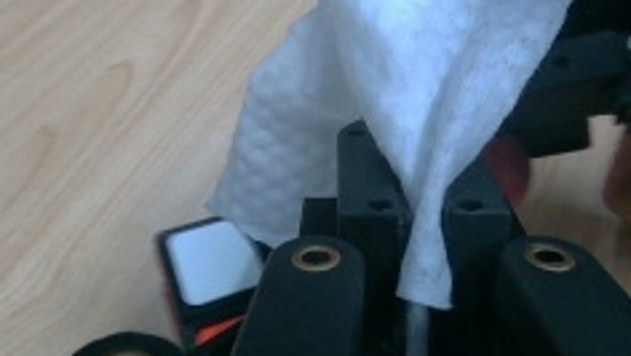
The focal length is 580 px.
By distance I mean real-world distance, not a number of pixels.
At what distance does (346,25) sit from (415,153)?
23 mm

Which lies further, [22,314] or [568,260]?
[22,314]

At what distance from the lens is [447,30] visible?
0.281ft

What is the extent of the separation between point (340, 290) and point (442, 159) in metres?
0.03

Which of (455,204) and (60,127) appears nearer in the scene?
(455,204)

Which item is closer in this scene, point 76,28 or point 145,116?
point 145,116

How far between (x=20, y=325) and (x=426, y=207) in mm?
153

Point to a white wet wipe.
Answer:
(421, 28)

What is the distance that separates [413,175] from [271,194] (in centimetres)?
4.9

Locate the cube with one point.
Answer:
[212, 269]

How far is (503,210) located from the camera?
7.8 cm

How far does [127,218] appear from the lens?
0.677 ft

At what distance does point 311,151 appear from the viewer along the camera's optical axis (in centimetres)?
12.0

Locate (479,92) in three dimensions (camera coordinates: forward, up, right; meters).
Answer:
(0.083, 0.012, 0.024)

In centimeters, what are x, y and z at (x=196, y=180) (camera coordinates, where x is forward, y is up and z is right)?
(21.6, -0.1, -4.3)

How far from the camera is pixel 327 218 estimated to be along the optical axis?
9.5 cm

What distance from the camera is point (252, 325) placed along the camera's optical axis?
0.06m

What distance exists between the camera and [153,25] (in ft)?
0.85

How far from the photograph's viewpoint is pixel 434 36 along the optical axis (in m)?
0.09
